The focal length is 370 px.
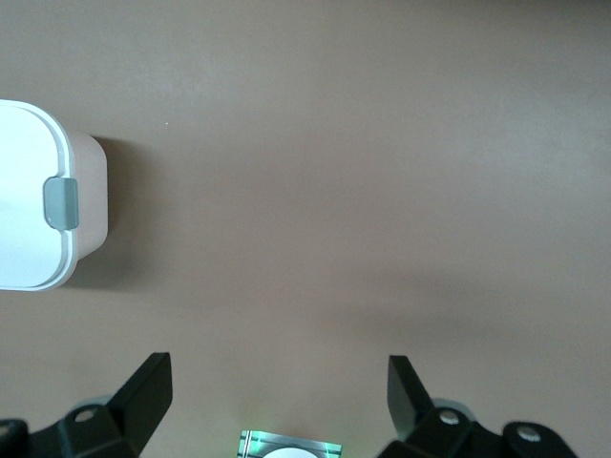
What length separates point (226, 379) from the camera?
0.675 meters

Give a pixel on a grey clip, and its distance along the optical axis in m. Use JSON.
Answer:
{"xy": [63, 202], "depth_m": 0.449}

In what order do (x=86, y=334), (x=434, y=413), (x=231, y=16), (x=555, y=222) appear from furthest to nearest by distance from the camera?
(x=86, y=334) > (x=555, y=222) > (x=231, y=16) > (x=434, y=413)

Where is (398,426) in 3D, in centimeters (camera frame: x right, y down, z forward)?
(3.3, 7.1, 13.3)

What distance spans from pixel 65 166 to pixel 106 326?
1.076 ft

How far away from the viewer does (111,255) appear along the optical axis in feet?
2.052

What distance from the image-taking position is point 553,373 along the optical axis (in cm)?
67.3

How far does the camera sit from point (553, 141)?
1.925 feet

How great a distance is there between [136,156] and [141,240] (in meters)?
0.141

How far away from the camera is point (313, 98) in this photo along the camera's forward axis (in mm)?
573

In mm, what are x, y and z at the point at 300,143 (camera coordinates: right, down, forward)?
(-12, -138, 587)

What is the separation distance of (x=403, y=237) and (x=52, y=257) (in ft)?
1.671

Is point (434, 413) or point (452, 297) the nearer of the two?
point (434, 413)

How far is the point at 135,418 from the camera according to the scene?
118 mm

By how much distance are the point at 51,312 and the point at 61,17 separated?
0.482 metres

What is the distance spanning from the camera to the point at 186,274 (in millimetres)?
632

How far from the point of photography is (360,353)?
0.664 meters

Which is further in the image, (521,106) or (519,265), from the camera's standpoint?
(519,265)
